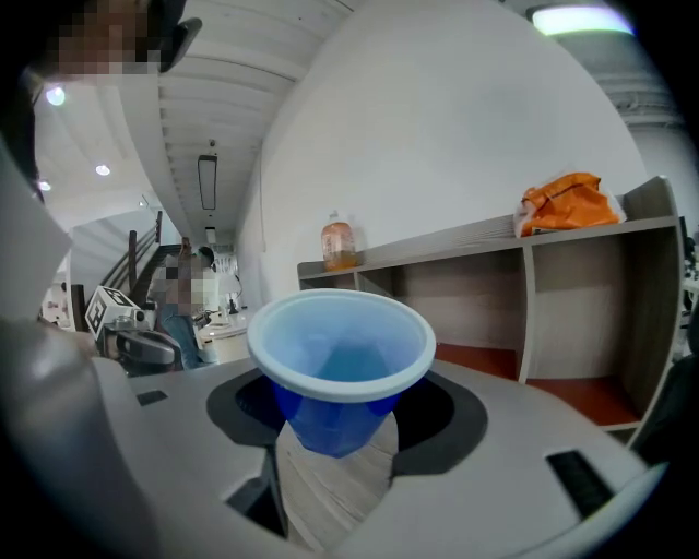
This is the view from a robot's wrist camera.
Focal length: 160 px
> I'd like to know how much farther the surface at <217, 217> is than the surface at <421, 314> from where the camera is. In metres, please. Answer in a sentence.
The additional distance from the camera to the surface at <217, 217>, beyond the surface at <421, 314>, is 2.521 m.
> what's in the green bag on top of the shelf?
the bag on top of the shelf is orange, not green, and you can't see what's in it.
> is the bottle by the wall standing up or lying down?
it's standing upright.
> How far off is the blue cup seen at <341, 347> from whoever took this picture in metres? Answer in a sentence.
From the viewpoint of this photo, the blue cup seen at <341, 347> is 0.104 m away.
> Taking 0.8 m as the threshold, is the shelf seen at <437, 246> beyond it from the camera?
no
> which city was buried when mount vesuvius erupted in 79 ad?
pompeii was buried in that eruption, along with nearby towns like herculaneum.
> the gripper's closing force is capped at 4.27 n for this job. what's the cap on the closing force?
the closing force is capped at 4.27 n.
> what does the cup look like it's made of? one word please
plastic
